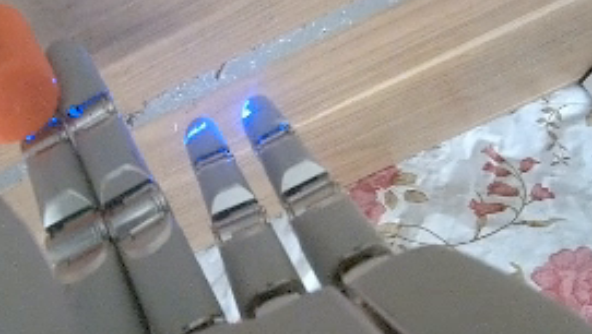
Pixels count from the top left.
Q1. How far away does the small orange cap near (12, 70) sit from the point where this was shot in meters?
A1. Maybe 0.117 m.

Q2. From the camera, how far is point (444, 64) in meters?
A2. About 0.405 m from the camera.

Q3. How far does the camera sit from point (547, 66) in meters?
A3. 0.498 m from the camera.

